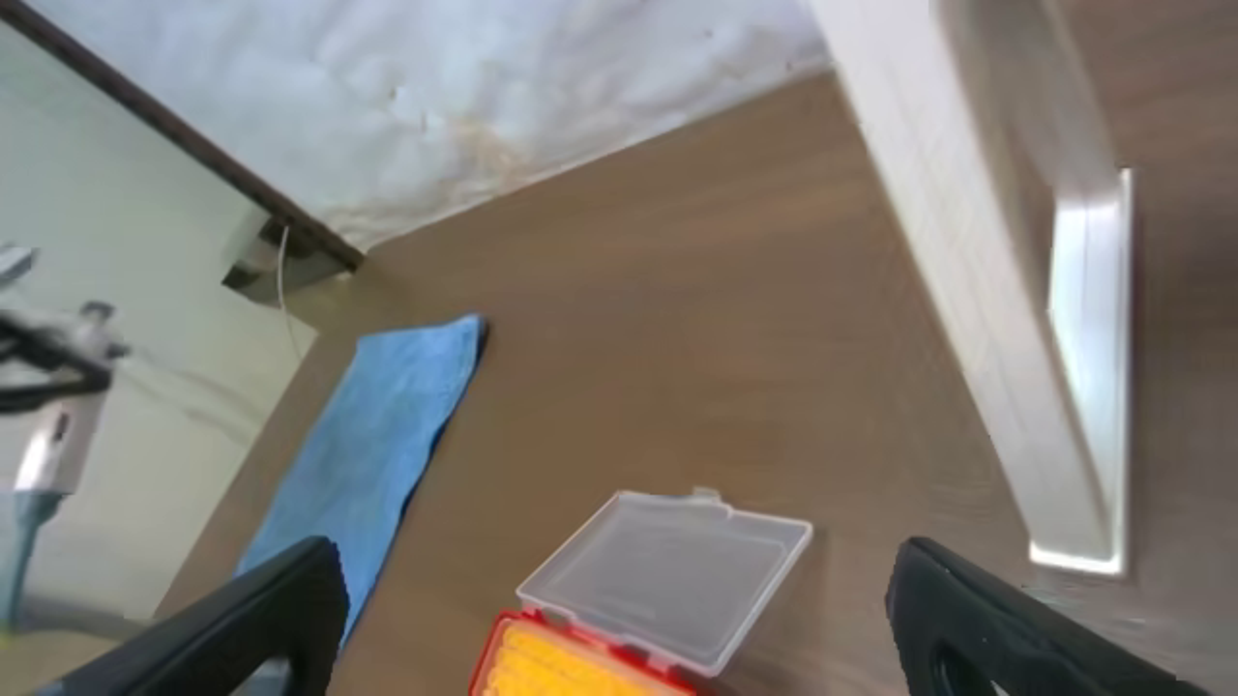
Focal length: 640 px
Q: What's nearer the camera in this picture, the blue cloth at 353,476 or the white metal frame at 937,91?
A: the white metal frame
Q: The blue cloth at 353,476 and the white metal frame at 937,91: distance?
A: ~0.619 m
